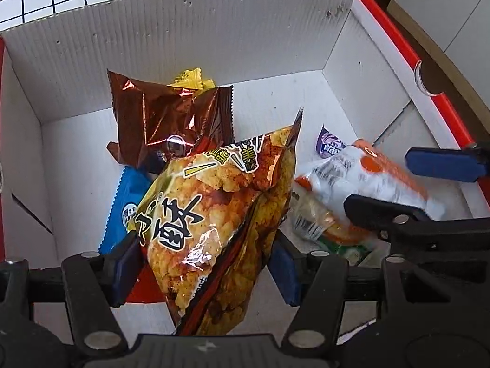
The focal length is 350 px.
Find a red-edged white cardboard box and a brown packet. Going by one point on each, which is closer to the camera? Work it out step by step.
Red-edged white cardboard box: at (321, 49), depth ≈ 30.4 cm
Brown packet: at (161, 122), depth ≈ 21.9 cm
Compare the depths: 21.9 < 30.4
Closer: brown packet
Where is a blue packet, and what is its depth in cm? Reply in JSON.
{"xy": [133, 183], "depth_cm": 23.5}
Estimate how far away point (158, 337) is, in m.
0.061
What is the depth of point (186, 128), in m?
0.217
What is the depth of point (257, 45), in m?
0.280
